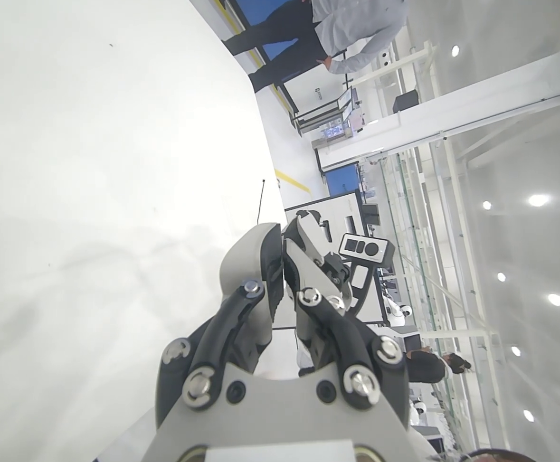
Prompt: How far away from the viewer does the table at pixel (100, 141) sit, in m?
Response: 0.20 m

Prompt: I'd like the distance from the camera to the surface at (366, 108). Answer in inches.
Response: 177 in

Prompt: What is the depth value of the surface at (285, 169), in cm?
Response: 260 cm

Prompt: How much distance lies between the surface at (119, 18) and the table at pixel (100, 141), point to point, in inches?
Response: 7 in

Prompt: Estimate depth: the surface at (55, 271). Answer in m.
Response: 0.15 m

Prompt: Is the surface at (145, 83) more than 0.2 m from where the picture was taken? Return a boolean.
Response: True

